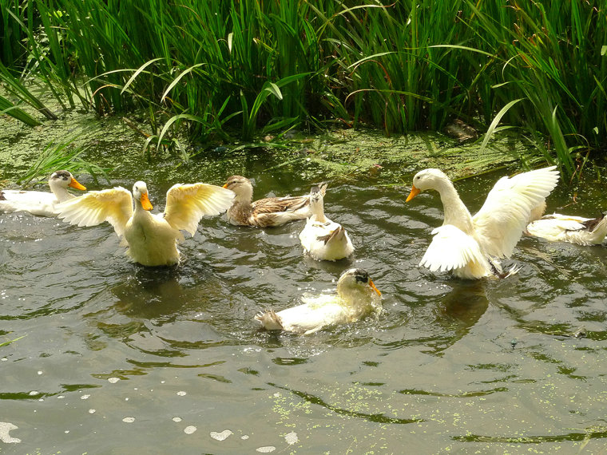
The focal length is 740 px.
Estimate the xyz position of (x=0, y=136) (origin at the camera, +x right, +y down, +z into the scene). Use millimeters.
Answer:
(-3532, -1057, 8714)

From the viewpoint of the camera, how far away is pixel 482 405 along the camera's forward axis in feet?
12.6

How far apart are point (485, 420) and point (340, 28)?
219 inches

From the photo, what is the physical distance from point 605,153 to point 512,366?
144 inches

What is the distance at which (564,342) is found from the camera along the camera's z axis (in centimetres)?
448

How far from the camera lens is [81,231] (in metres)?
6.72

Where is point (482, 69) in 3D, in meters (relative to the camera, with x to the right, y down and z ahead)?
(1.72, -1.53, 7.13)

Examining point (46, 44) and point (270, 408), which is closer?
point (270, 408)

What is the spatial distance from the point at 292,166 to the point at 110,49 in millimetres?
2398

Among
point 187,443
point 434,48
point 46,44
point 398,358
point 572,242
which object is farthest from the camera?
point 46,44

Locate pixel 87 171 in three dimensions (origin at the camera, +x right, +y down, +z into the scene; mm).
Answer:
(-2155, -562, 7449)

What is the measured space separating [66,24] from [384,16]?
3.76 m

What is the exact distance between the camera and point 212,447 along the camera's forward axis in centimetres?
365

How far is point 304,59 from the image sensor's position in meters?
7.82

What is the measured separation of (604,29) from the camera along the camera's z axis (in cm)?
649

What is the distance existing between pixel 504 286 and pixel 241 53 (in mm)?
3730

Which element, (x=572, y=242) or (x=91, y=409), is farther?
(x=572, y=242)

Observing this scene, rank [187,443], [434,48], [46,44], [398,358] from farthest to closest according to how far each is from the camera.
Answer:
[46,44]
[434,48]
[398,358]
[187,443]

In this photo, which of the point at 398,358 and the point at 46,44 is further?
the point at 46,44

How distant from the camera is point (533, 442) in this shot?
354cm

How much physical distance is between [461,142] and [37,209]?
4.24 metres

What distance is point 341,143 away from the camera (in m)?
7.96

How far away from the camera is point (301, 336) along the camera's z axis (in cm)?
482
